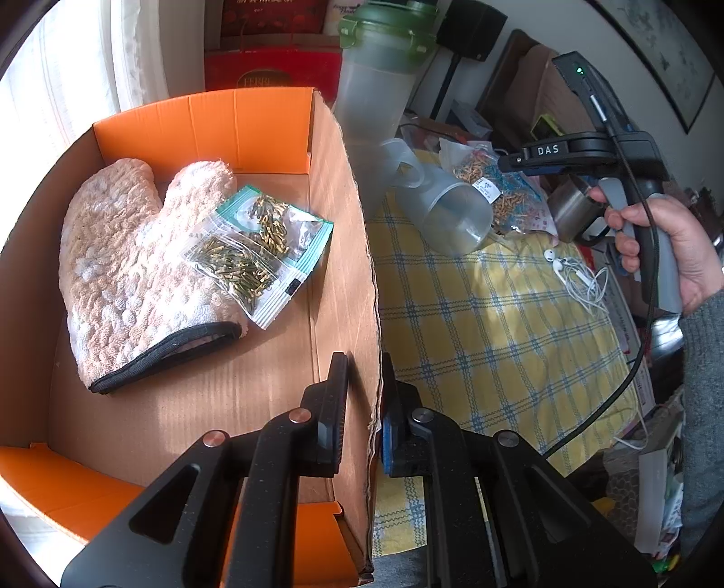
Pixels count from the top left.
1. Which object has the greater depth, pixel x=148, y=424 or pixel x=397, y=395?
Pixel x=148, y=424 is more distant.
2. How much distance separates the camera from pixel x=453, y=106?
It's roughly 87cm from the lens.
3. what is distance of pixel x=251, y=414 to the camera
Roughly 17cm.
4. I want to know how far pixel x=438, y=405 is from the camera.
That's 22cm.
